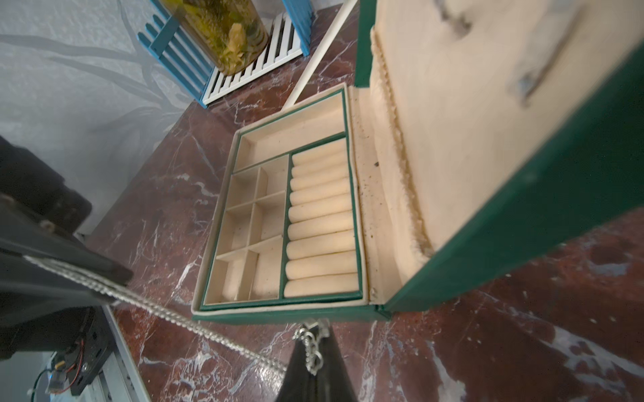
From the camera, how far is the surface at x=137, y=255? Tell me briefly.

Close to 40.6 cm.

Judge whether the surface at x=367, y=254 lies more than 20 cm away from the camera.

No.

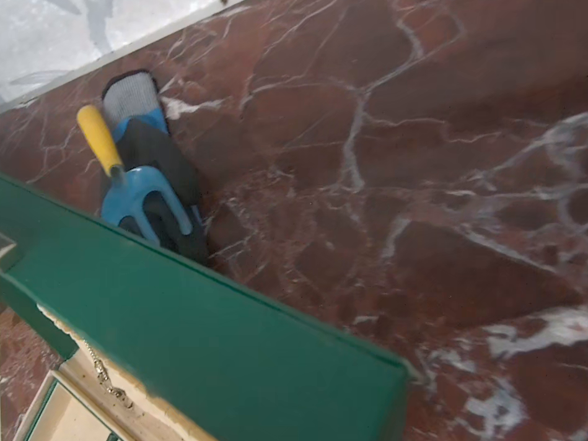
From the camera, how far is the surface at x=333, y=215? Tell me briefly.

Close to 31.7 cm.

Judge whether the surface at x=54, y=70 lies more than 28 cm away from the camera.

Yes.

